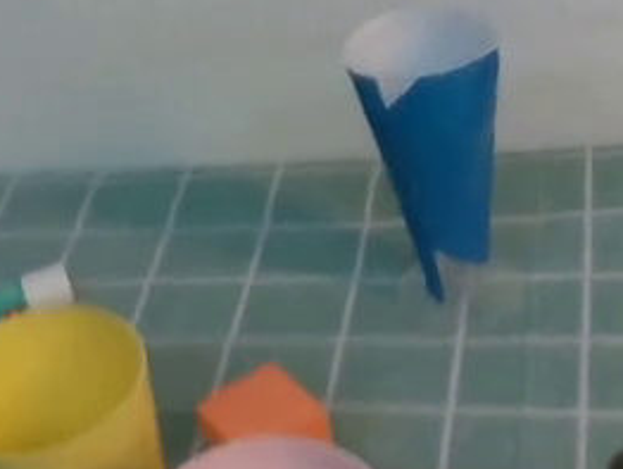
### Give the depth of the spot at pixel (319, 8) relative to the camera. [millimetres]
669 mm

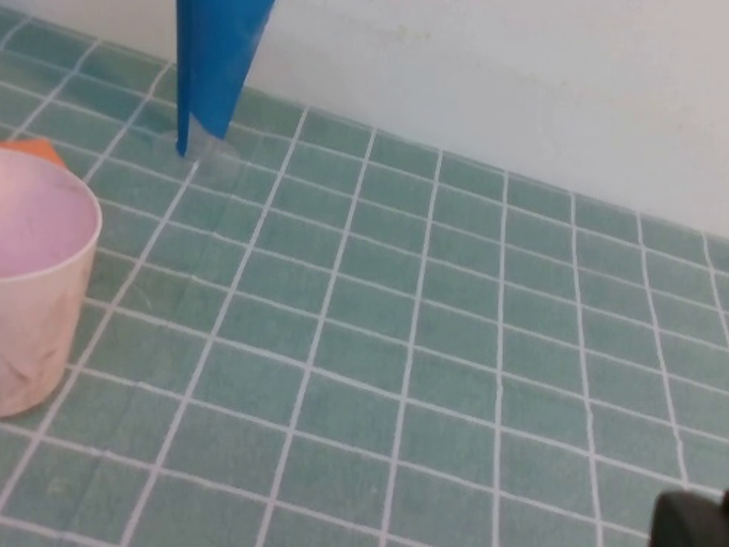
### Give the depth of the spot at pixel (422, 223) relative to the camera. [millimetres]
561 mm

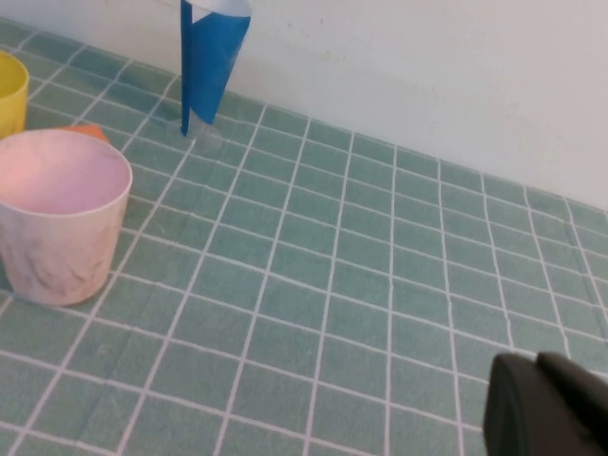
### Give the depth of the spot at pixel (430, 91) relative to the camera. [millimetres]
593 mm

